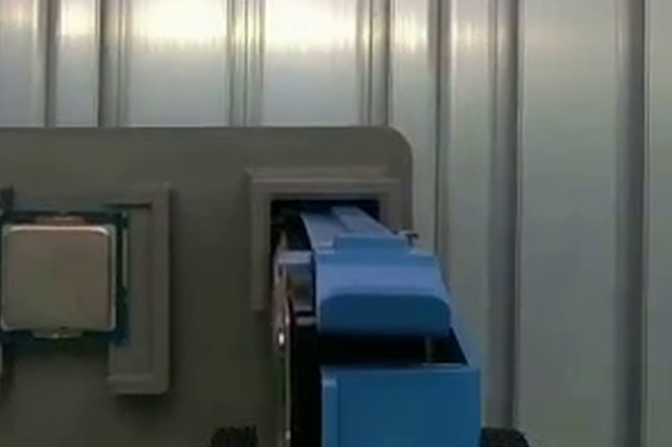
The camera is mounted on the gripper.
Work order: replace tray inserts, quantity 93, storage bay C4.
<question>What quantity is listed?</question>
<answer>93 tray inserts</answer>
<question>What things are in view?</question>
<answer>A grey panel with raised holders, a square chip, a blue and black gripper-like device and a ridged metallic surface.</answer>
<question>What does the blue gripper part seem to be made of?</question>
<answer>Smooth plastic</answer>
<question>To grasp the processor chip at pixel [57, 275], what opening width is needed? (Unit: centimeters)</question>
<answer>~3.2 centimetres</answer>
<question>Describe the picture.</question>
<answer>A blue and black gripper-like device reaches into a slot in a grey panel, with a square metal-topped chip in a holder to its left and a ridged silvery surface behind.</answer>
